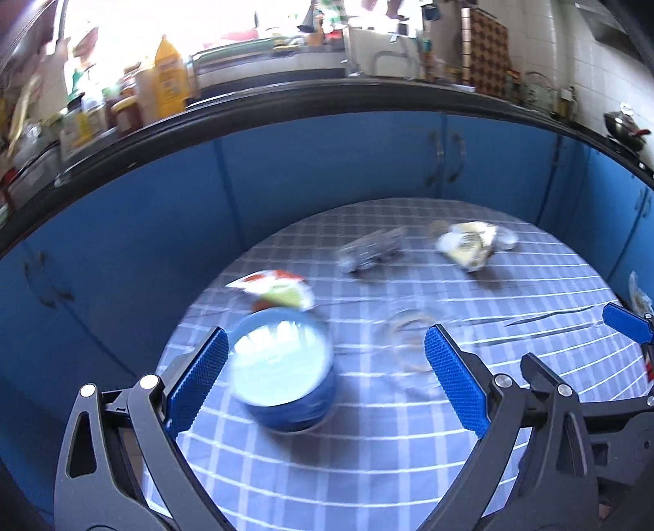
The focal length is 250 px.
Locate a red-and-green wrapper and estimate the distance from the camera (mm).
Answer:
(274, 290), 203 mm

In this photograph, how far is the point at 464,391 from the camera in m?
0.070

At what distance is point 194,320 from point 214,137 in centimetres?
21.1

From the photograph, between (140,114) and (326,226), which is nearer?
(326,226)

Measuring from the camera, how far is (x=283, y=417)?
127 millimetres

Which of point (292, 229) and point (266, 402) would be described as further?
point (292, 229)

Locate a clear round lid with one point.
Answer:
[413, 327]

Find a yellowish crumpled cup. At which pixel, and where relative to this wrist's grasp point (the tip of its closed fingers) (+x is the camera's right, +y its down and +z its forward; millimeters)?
[470, 245], offset (158, -55, 114)

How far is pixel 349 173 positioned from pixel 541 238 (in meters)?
0.324

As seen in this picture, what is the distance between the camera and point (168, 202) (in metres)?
0.274

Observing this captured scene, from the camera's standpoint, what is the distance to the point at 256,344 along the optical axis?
152 millimetres

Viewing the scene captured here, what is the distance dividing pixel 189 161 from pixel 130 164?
0.081m

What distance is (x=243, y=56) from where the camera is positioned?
0.455 meters

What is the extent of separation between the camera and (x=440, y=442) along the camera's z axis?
129mm

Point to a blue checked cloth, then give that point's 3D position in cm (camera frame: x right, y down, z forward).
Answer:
(368, 458), at (2.8, 12.9, 13.0)

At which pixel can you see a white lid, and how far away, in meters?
[286,372], 0.136 meters

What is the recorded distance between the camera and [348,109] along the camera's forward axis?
29.7 cm

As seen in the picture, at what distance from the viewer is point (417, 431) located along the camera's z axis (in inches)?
5.50

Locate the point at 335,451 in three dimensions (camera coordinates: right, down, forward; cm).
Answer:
(0.6, 12.6, 13.5)

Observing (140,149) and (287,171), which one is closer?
(140,149)

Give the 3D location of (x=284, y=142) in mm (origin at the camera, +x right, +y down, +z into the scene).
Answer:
(-53, -155, 295)

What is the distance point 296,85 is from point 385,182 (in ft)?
0.688
